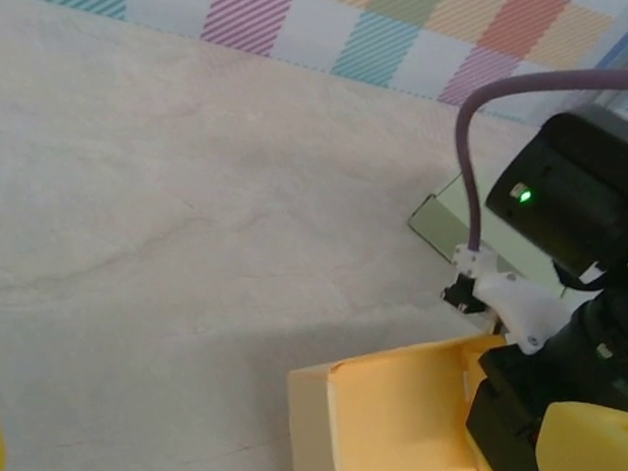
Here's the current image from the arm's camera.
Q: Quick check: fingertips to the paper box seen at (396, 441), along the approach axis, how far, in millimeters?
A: It's 173 millimeters.
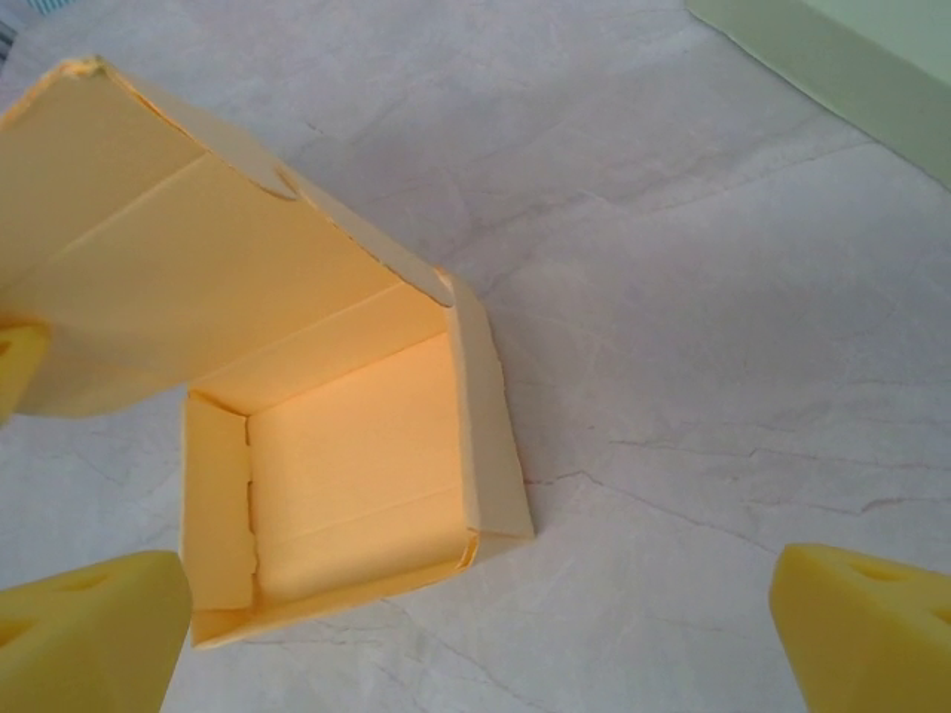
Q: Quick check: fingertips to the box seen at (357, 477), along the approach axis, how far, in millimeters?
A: It's 148 millimeters.
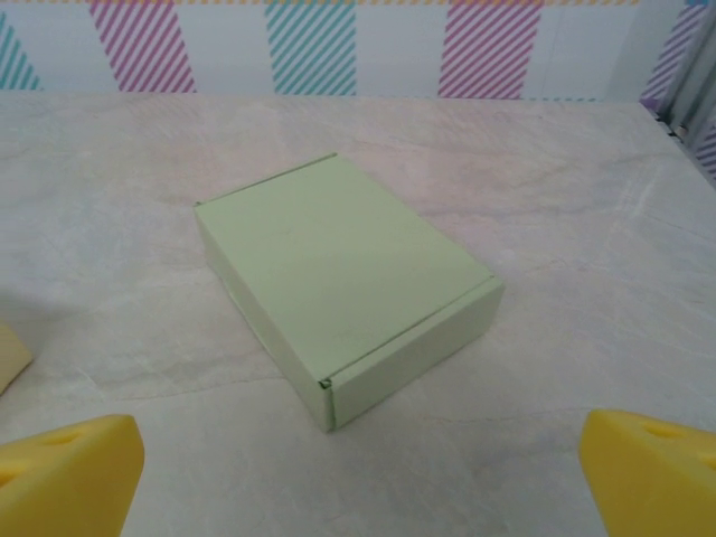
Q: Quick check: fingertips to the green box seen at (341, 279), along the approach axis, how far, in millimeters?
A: It's 124 millimeters.
